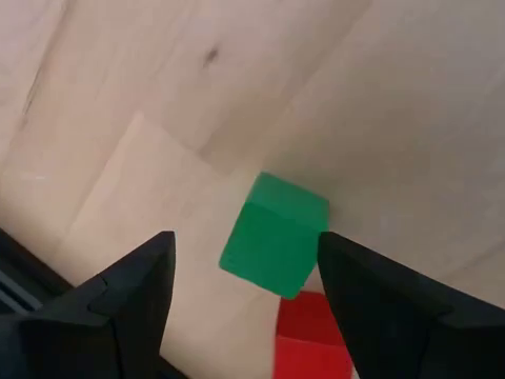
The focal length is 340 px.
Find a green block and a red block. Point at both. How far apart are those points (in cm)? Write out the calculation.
Green block: pixel (268, 256), depth ≈ 11.3 cm
Red block: pixel (310, 348), depth ≈ 12.0 cm
Offset in the image plane ≈ 3.8 cm
Depth offset = 12.0 - 11.3 = 0.7 cm
Total distance = √(offset in the image plane² + depth offset²) = √(3.8² + 0.7²) = 3.9 cm
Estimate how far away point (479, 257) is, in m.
0.123
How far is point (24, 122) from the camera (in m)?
0.158
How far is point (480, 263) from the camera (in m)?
0.124
